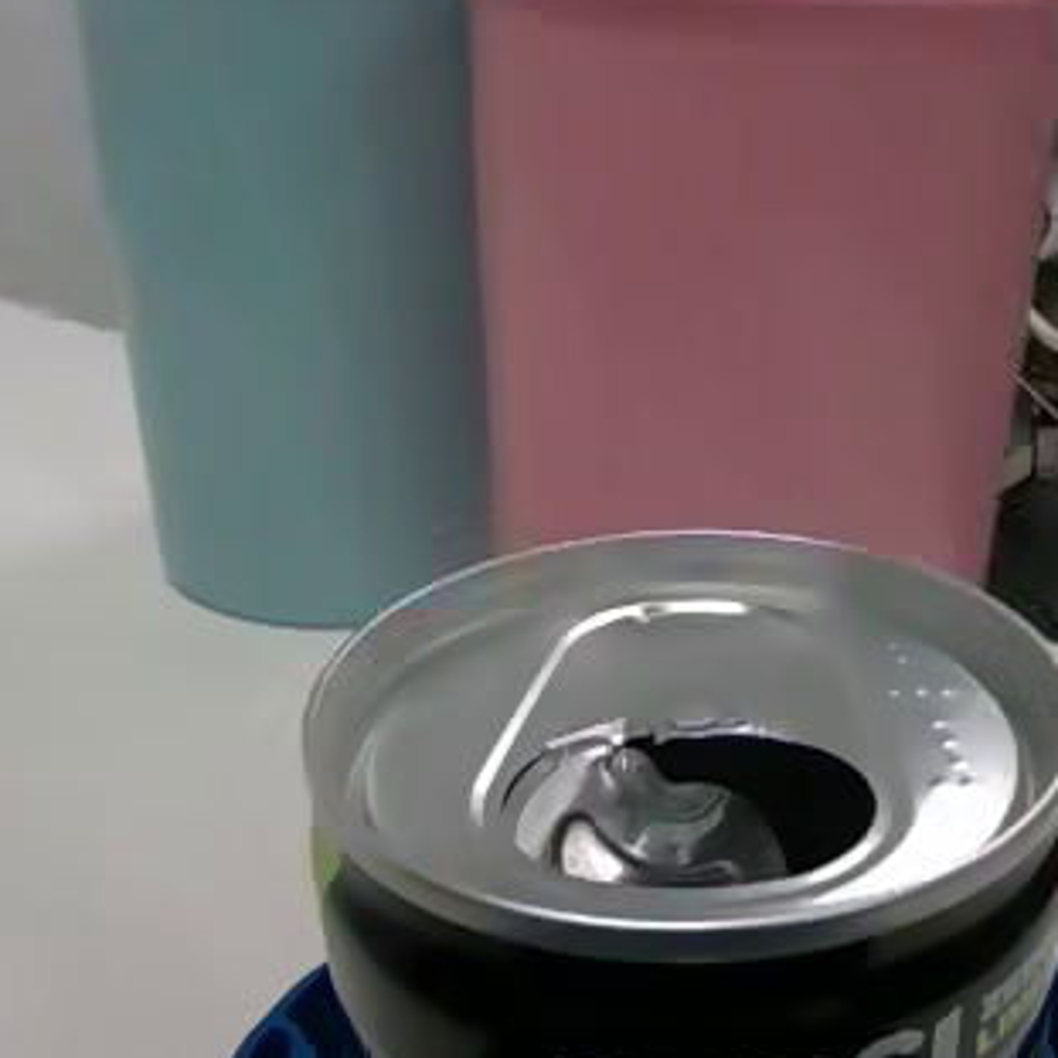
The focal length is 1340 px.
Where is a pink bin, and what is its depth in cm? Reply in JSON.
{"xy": [807, 246], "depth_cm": 30.6}
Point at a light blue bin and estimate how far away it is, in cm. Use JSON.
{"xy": [287, 178], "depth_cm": 40.0}
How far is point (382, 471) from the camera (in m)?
0.451
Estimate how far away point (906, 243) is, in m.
0.310
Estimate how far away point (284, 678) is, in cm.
43.8
